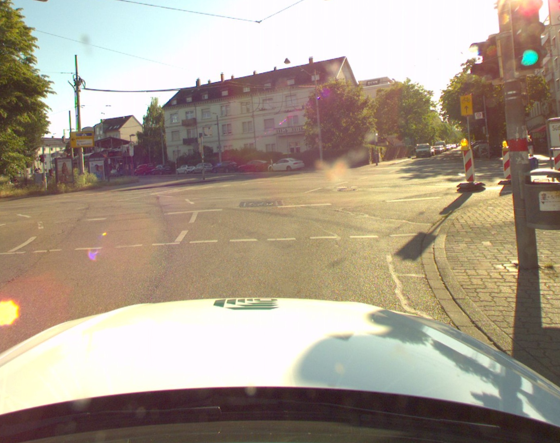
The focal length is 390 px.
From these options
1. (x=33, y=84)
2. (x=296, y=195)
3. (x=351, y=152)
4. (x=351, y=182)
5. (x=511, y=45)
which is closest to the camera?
(x=511, y=45)

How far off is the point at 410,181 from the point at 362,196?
512cm

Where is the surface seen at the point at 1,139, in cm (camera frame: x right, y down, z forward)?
(-2071, -577, 2642)

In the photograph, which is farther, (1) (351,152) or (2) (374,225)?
(1) (351,152)

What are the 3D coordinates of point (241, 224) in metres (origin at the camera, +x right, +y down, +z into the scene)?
(-0.89, 0.06, 8.59)

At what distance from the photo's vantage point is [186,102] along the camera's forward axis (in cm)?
7306

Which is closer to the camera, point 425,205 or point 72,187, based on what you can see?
point 425,205

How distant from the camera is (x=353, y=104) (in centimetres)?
4532

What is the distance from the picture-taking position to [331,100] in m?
43.8

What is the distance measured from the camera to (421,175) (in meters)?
19.9

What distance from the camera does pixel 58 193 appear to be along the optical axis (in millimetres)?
27141

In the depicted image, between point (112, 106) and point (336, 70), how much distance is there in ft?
143

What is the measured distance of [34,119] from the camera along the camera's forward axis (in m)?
27.7

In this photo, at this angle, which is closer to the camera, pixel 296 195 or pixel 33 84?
pixel 296 195

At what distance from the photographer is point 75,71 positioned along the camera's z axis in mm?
27614

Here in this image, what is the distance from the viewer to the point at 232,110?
6890 cm

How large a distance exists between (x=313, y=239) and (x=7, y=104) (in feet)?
95.1

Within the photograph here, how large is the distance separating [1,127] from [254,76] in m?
52.6

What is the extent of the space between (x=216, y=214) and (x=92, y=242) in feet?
11.1

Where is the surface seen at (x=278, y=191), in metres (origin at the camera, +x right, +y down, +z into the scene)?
(-0.12, -1.19, 15.37)

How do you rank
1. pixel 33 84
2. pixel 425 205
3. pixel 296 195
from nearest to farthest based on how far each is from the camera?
pixel 425 205 < pixel 296 195 < pixel 33 84

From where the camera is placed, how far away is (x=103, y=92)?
2763 centimetres

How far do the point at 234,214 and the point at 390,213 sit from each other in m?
3.68
